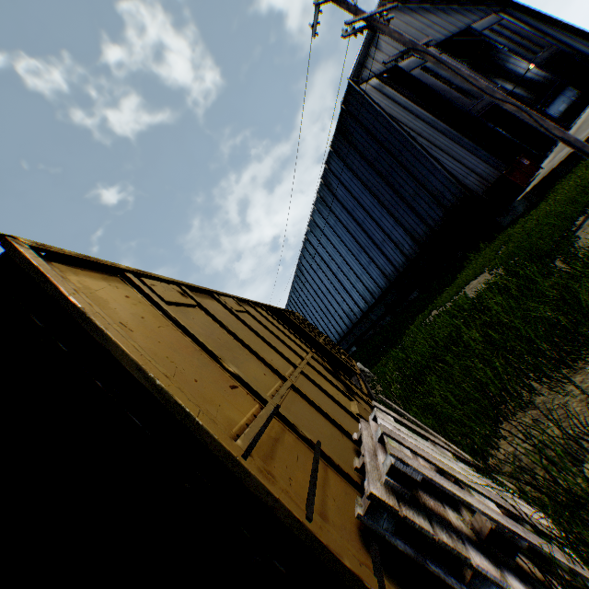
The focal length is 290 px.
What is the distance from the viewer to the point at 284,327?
6.43 meters

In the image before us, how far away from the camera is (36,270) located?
153 cm

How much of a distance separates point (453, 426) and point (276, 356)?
2.41 meters

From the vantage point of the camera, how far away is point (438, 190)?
15.1 meters

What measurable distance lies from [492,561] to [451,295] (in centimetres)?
1084

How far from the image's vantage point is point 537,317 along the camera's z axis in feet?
12.5

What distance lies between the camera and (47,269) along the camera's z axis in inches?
61.7

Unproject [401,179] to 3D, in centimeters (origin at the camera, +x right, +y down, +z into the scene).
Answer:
(609, -656, 1672)

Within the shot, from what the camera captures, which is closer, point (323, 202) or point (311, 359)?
point (311, 359)

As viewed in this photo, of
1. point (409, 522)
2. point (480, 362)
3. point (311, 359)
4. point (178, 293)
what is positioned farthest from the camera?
point (311, 359)

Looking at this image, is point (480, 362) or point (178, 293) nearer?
point (178, 293)

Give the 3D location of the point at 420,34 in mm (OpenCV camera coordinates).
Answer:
(9138, -18911, 21422)

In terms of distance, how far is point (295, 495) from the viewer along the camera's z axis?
1.44 meters

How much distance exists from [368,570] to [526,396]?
3.16m

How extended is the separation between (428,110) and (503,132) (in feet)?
15.1

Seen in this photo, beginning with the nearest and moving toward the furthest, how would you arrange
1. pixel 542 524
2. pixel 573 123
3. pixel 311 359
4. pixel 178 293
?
pixel 542 524 → pixel 178 293 → pixel 311 359 → pixel 573 123

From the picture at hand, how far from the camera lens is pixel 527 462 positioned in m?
2.66

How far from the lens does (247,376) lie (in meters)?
2.40

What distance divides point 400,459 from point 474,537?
61 centimetres

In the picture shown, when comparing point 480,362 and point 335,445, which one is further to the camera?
point 480,362

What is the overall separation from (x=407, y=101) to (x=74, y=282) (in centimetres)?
2073

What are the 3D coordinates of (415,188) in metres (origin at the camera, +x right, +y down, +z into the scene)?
(6.66, -5.85, 16.22)

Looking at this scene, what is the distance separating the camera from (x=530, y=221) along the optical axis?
9.56 metres
